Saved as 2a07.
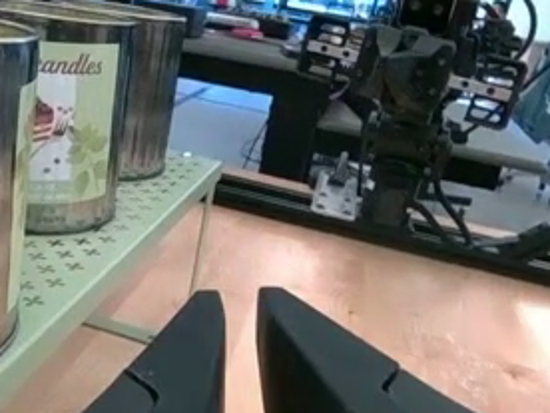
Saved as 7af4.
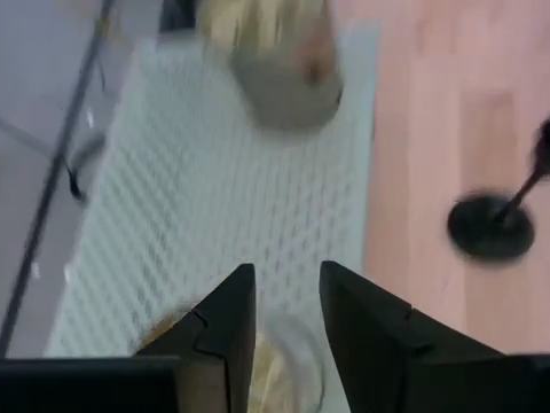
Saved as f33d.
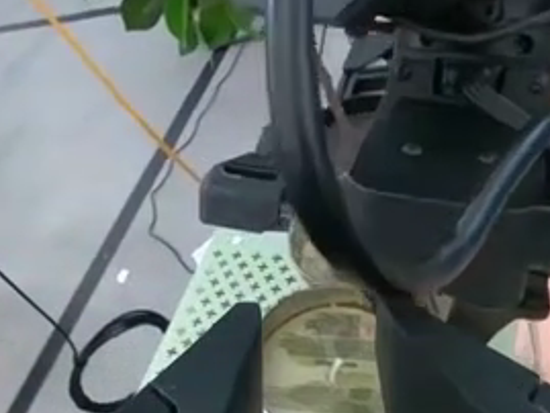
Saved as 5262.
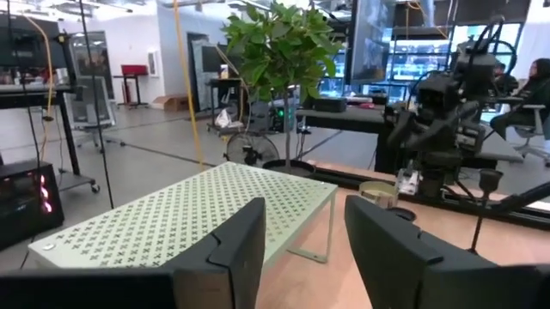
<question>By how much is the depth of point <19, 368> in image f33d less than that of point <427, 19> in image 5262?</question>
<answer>2.279 metres</answer>
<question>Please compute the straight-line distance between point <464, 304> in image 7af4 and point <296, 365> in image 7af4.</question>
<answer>0.191 metres</answer>
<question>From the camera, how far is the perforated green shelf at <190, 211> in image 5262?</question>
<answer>0.349 metres</answer>
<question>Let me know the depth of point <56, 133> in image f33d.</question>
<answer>2.681 metres</answer>
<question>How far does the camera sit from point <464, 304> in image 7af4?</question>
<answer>0.335 metres</answer>
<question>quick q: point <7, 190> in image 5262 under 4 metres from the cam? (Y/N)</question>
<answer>Y</answer>
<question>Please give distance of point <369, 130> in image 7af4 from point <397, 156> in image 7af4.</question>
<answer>0.148 metres</answer>
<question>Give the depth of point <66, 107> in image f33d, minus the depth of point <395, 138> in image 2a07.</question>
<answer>2.086 metres</answer>
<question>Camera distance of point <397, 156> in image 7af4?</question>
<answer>0.392 metres</answer>
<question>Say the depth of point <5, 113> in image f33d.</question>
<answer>2.968 metres</answer>
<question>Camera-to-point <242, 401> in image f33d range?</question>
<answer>0.076 metres</answer>
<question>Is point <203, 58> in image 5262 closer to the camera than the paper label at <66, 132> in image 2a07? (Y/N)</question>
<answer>N</answer>
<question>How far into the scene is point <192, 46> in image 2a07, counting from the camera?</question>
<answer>1.083 metres</answer>
